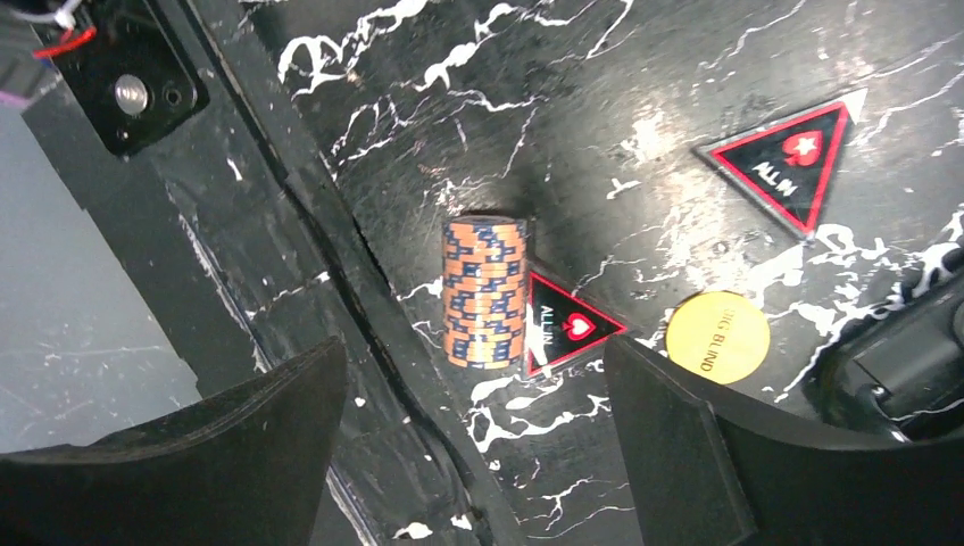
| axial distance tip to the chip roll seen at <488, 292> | 5.6 cm |
